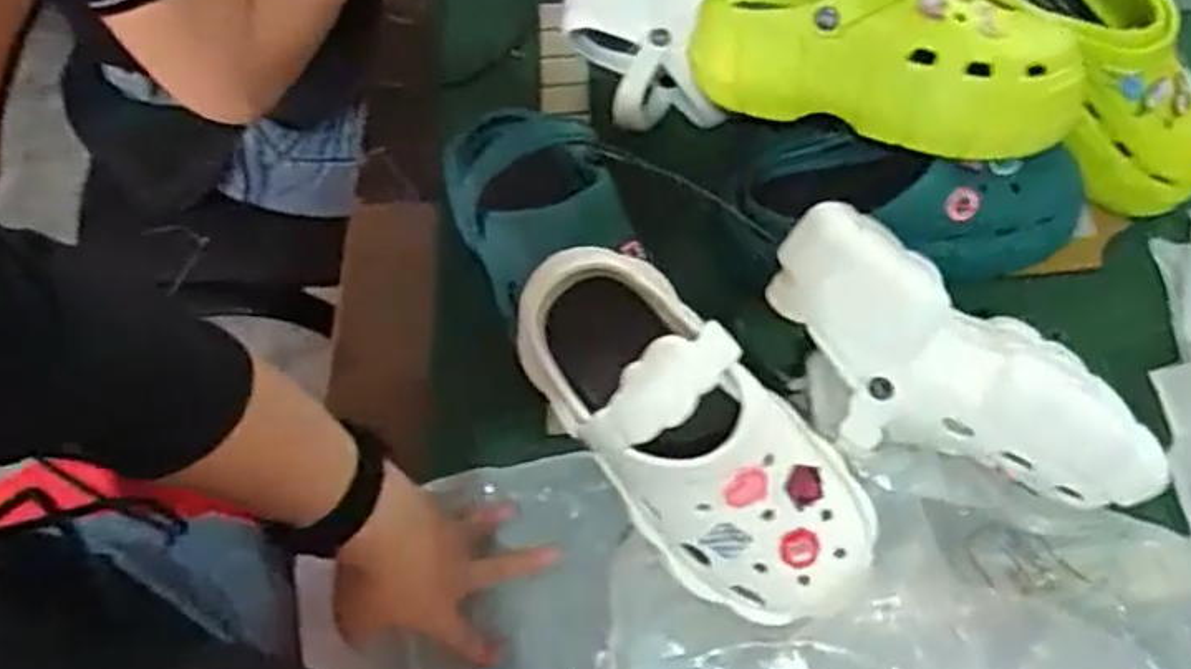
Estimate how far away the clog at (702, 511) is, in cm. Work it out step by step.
Opposite edges: (532, 272), (840, 607)
True span: about 25.9 cm
Span in pixels = sqrt((840 - 532)^2 + (607 - 272)^2) = 455 px
Focal length: about 970 px
Distance from the camera = focal length * true span / span in pixels = 970 * 25.9 / 455 = 55.2 cm
